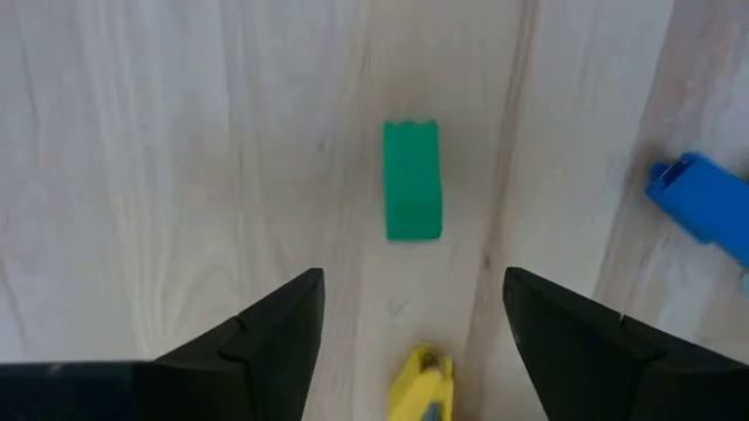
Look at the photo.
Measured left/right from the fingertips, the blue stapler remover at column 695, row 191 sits 9 cm to the right.
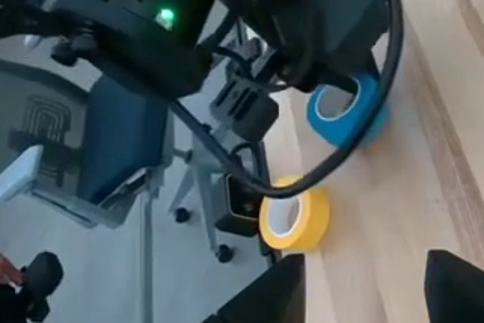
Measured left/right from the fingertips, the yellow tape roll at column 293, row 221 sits 3 cm to the left.
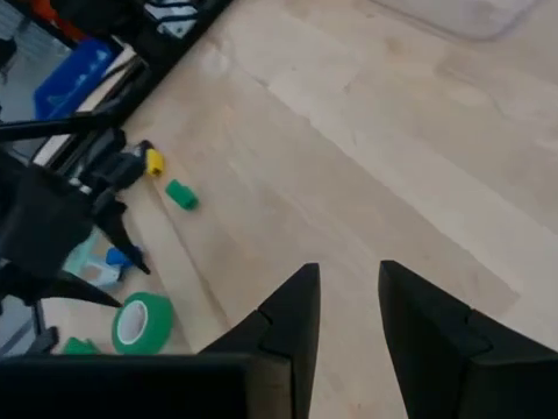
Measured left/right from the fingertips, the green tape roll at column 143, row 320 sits 18 cm to the left.
